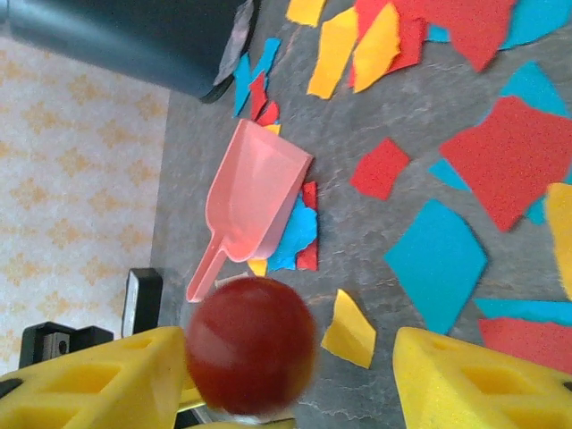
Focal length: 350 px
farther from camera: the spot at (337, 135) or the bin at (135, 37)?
bin at (135, 37)
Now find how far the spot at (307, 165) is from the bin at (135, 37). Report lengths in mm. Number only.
265
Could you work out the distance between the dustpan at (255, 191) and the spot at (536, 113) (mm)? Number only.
268
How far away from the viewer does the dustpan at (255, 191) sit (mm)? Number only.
383
